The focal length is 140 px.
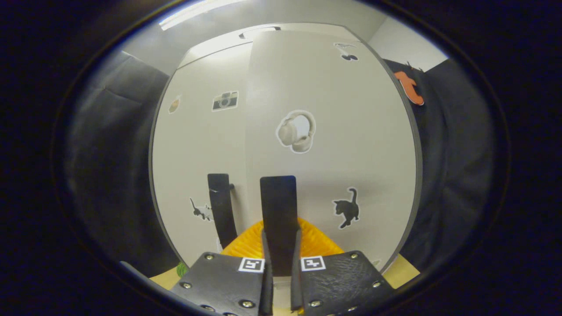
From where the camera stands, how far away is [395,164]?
155 mm

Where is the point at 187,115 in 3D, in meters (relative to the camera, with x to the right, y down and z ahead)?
(-0.180, -0.099, 0.211)

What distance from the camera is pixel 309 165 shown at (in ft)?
0.573

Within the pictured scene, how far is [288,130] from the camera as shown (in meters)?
0.181

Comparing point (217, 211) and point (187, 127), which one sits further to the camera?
point (187, 127)

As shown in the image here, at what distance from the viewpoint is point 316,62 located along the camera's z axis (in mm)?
181

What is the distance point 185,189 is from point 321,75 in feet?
1.053

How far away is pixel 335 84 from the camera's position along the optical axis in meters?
0.174

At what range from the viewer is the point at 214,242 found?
195mm

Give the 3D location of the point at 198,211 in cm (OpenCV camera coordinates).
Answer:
(-14.7, 10.0, 20.0)

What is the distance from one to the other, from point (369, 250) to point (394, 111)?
0.858 feet

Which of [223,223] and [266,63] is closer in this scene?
[223,223]

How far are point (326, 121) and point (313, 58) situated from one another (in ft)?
0.496

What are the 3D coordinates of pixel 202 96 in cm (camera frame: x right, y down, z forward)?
(-15.0, -13.9, 20.9)

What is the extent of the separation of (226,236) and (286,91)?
249 mm

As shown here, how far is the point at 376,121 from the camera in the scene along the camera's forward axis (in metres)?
0.163

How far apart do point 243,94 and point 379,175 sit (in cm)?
24.6

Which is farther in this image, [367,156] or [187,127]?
[187,127]

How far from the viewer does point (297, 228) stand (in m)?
0.119

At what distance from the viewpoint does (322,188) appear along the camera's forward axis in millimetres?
170

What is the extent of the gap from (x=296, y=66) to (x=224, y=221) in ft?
0.949
